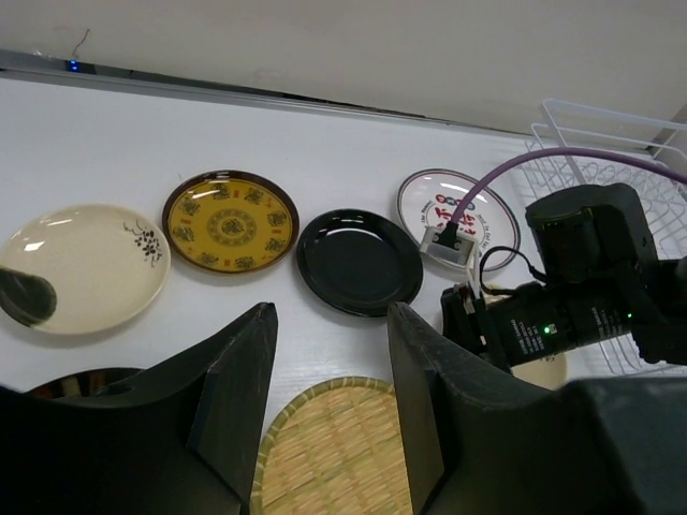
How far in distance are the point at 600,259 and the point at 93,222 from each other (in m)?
0.465

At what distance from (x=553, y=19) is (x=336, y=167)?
1.316ft

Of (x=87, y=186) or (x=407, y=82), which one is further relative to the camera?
(x=407, y=82)

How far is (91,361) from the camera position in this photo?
0.364 meters

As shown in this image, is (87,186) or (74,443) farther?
(87,186)

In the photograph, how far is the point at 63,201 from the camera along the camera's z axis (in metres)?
0.448

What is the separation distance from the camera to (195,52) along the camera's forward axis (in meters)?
0.587

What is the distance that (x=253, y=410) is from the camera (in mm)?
115

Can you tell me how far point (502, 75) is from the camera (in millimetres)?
689

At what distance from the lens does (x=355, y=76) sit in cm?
65.4

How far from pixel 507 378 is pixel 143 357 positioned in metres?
0.371

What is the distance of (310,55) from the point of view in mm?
615

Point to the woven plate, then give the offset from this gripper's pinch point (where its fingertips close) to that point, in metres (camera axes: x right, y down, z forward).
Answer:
(333,456), offset (-0.006, 0.149, 0.208)

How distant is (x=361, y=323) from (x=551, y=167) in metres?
0.483

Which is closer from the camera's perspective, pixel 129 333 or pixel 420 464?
pixel 420 464

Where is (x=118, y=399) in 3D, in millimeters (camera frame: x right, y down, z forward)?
(-35, 21, 64)

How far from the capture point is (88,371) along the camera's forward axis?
1.099 feet

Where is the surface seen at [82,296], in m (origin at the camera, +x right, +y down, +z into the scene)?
(-0.249, 0.031, 0.391)
